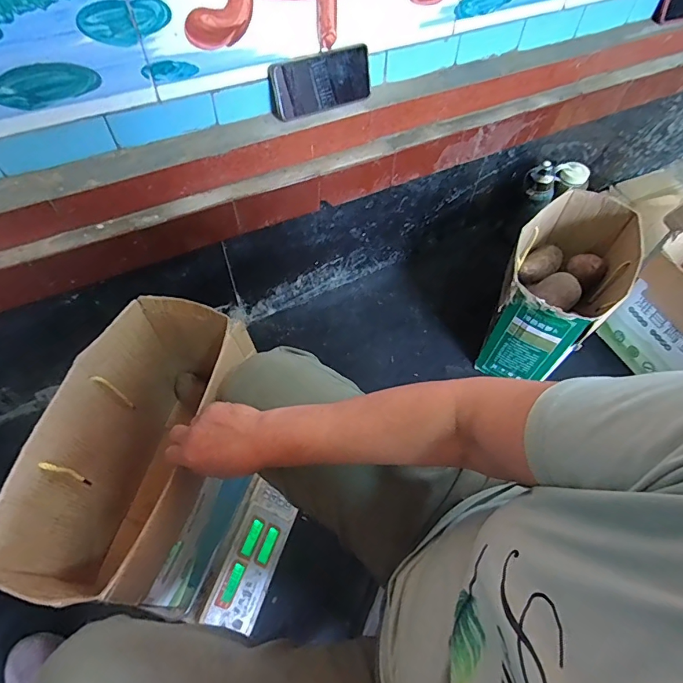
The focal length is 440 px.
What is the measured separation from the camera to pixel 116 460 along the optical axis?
0.679 meters

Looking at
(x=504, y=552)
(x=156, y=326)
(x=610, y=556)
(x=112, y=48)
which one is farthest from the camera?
(x=156, y=326)

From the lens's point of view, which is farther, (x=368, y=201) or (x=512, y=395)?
(x=368, y=201)

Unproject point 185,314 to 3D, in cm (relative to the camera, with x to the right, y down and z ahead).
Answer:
(-22.6, -3.9, 63.8)

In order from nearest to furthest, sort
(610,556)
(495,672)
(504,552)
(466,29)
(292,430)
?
(610,556)
(495,672)
(504,552)
(292,430)
(466,29)

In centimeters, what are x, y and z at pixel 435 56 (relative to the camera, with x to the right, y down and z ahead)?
(15.7, -47.7, 73.7)

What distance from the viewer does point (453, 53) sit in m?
0.752

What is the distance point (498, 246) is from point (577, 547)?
107.6 cm

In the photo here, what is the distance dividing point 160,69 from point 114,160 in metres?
0.137

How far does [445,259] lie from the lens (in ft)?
3.696

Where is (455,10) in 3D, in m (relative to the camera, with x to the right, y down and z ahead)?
(0.180, -0.525, 0.700)

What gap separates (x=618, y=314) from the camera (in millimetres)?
954

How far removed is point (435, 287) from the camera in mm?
1121

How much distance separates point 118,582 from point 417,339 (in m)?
0.738

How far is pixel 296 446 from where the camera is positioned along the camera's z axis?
427 mm

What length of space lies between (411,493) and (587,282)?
2.421 ft

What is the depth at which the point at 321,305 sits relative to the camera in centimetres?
108.0

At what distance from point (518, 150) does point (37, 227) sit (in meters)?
0.944

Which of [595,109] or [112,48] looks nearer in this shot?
[112,48]

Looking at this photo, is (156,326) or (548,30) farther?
(548,30)

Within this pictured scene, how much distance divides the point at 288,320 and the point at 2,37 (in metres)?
0.672

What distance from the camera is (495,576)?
0.284 meters

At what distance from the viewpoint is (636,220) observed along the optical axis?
887 mm
